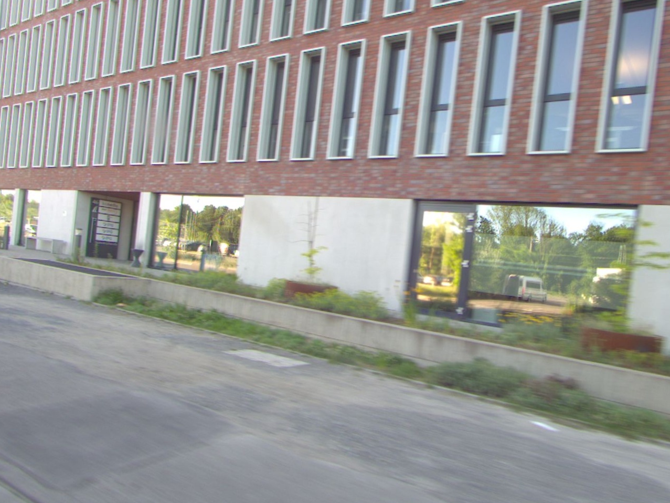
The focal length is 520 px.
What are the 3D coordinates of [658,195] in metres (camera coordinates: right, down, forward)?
(5.84, -0.99, 8.92)

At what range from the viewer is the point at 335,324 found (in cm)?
949

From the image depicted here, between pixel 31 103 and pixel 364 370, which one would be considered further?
pixel 31 103

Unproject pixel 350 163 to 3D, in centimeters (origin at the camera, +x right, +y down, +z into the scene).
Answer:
(44, -218, 1348)

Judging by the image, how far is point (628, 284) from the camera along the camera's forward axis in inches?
296

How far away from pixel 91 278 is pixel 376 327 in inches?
293

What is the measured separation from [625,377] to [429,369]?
2918mm

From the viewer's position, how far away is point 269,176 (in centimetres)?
1532

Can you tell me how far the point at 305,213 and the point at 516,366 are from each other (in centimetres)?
824

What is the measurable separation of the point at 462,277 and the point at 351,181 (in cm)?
386

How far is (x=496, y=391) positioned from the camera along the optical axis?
6.72 meters

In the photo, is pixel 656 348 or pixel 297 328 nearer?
pixel 656 348

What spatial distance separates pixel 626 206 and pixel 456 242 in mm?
41360

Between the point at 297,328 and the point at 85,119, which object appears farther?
the point at 85,119

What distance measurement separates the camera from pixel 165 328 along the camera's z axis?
399 inches

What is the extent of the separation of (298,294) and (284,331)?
1.11 m

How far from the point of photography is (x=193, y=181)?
57.6ft

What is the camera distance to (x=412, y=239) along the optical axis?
1230 cm

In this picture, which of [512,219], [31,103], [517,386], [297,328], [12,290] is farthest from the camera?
[31,103]

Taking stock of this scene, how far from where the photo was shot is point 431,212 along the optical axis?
12045 mm

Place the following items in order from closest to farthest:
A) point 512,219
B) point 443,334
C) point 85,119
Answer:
point 443,334, point 512,219, point 85,119

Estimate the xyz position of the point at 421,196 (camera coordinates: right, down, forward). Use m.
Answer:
(2.03, -1.23, 12.04)

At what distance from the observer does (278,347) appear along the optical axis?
29.4ft
